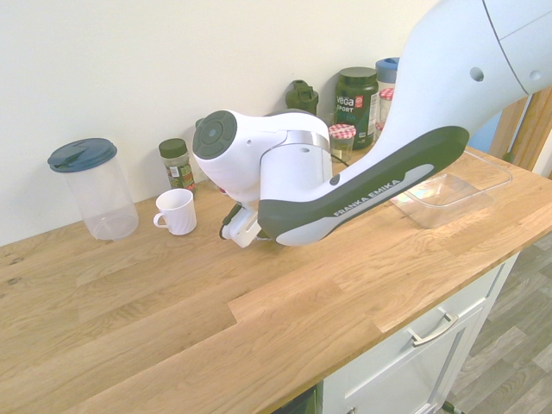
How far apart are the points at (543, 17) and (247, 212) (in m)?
0.433
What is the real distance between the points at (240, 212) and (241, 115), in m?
0.192
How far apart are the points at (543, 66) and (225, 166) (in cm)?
31.6
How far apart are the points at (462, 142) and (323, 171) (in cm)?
16.3
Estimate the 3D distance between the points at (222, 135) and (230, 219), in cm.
18.0
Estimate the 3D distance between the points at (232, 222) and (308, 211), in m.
0.222
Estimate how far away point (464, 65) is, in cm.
26.0
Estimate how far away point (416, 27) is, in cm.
29.5
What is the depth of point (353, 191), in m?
0.337
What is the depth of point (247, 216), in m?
0.567
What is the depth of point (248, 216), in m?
0.569
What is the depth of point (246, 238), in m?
0.604
